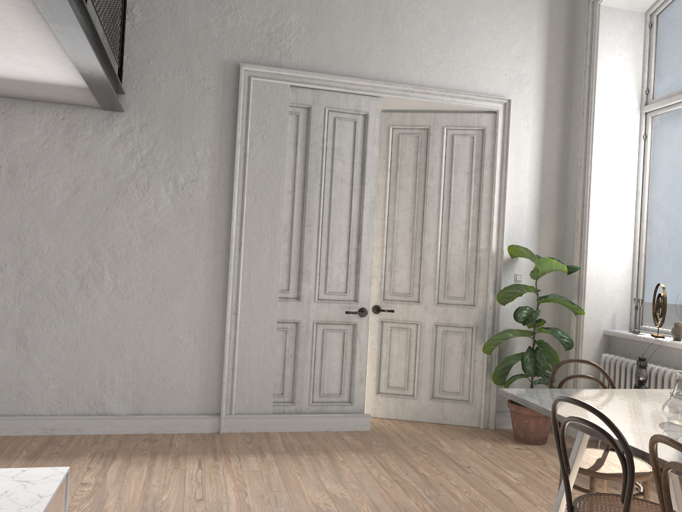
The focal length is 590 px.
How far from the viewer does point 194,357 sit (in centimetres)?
465

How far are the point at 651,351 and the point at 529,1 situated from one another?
3.21m

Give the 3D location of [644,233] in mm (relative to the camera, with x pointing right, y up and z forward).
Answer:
(2619, 237, 5100)

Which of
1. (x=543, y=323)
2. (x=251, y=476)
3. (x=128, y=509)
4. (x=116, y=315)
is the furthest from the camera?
(x=543, y=323)

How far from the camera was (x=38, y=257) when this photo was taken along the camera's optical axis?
438 centimetres

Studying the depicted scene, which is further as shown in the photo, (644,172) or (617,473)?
(644,172)

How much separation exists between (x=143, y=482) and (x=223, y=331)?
1.40 meters

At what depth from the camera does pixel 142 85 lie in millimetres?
4542

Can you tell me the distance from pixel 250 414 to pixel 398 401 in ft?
4.58

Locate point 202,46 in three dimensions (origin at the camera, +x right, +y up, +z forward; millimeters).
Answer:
(-1087, 1688, 4647)

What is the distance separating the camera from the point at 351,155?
196 inches

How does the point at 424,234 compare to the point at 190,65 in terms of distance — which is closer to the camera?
the point at 190,65

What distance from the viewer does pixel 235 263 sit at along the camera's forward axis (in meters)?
4.71

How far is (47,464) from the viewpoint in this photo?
3.78 m

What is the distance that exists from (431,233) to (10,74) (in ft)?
11.3

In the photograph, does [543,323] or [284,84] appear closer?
[284,84]

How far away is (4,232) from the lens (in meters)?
4.32

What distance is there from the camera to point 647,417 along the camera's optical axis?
2601 mm

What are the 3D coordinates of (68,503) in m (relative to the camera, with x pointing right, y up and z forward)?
(-1.48, -1.32, 3.21)

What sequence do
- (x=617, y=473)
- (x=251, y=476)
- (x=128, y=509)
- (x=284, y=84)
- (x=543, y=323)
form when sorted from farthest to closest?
(x=543, y=323), (x=284, y=84), (x=251, y=476), (x=128, y=509), (x=617, y=473)

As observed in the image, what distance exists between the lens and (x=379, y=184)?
5.43 m

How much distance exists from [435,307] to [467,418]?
1019 mm

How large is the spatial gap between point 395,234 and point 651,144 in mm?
2332
